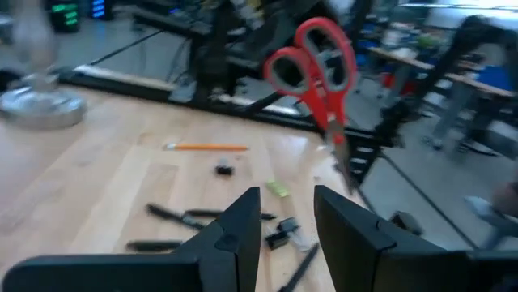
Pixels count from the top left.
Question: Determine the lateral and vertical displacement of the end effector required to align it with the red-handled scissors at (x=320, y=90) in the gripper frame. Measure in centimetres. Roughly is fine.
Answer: 5 centimetres to the right, 2 centimetres up.

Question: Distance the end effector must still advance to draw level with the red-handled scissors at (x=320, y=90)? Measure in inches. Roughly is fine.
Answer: 6 inches.

